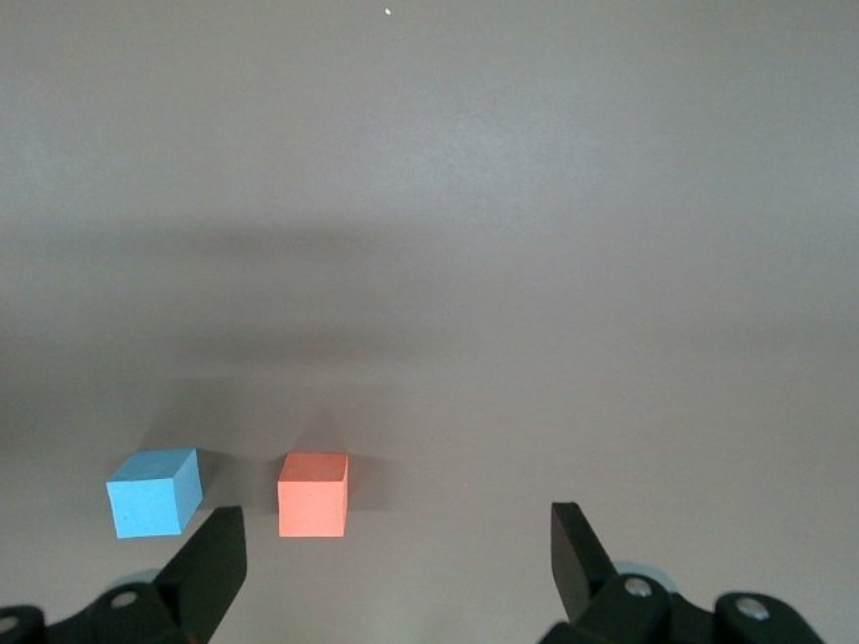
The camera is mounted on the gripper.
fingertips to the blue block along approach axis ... 11.8 inches
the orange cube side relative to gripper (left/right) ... left
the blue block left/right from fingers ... 9.5 inches left
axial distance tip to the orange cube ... 12.6 inches
